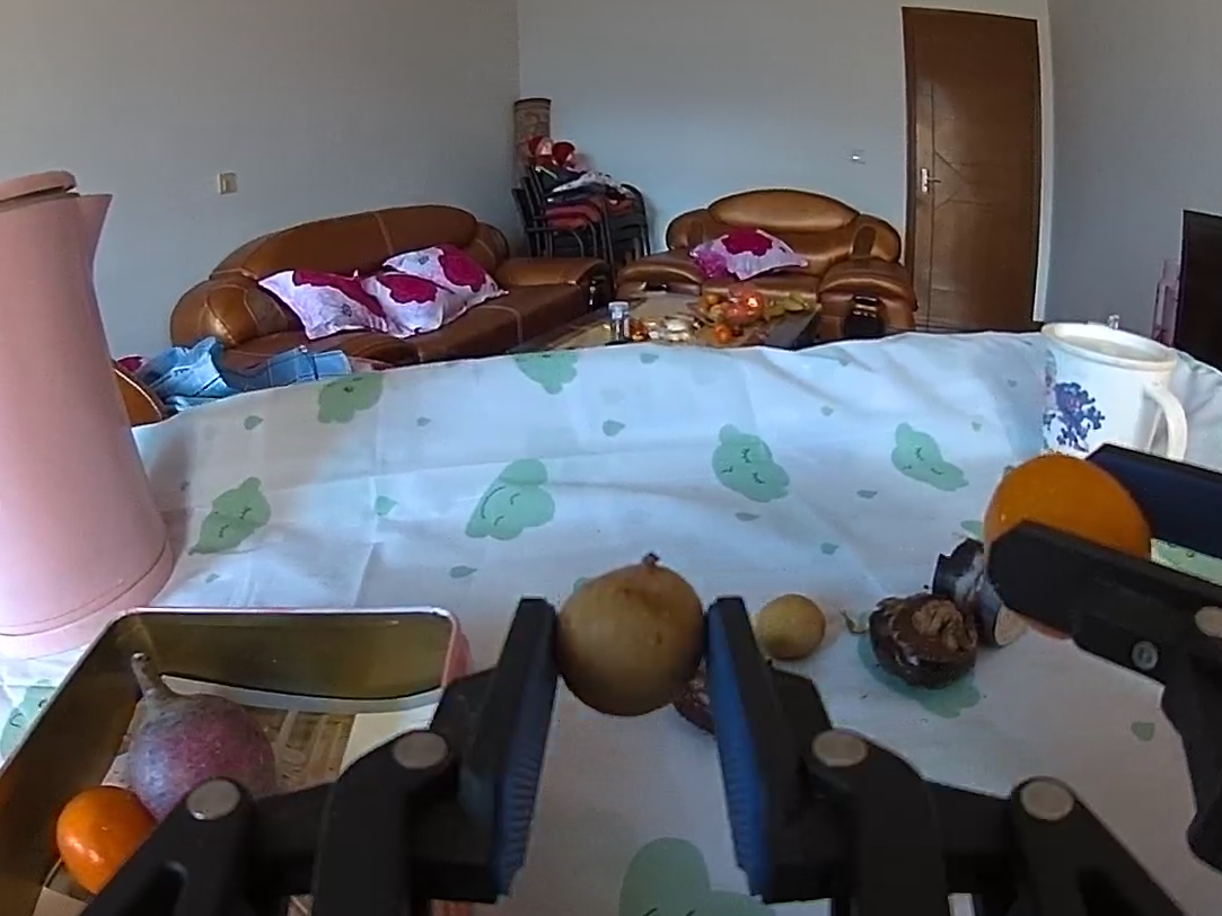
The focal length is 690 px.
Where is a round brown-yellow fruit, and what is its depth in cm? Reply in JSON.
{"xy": [631, 635], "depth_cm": 10.6}
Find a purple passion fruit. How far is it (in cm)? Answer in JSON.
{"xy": [200, 751], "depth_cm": 15.6}
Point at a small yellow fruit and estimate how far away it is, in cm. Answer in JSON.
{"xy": [789, 627], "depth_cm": 25.7}
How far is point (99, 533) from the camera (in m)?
0.269
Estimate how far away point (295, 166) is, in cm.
270.1
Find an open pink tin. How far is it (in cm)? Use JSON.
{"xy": [290, 633], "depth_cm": 22.3}
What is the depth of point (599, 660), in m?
0.106
